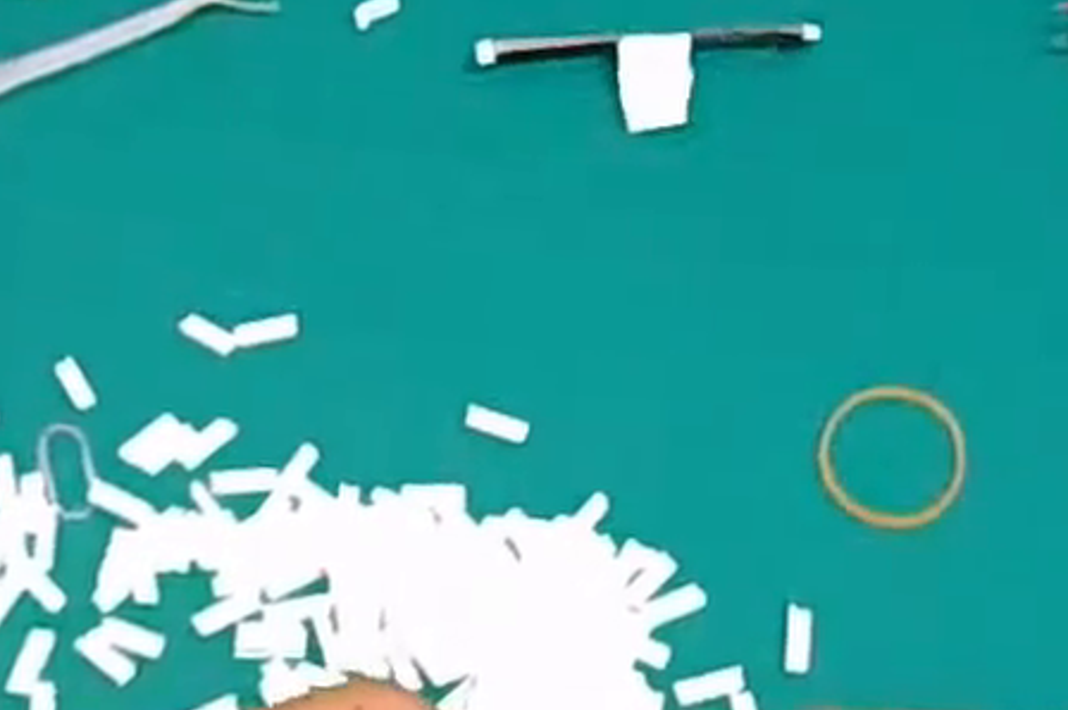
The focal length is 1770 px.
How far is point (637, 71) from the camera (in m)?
0.451
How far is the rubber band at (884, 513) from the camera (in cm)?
39.2
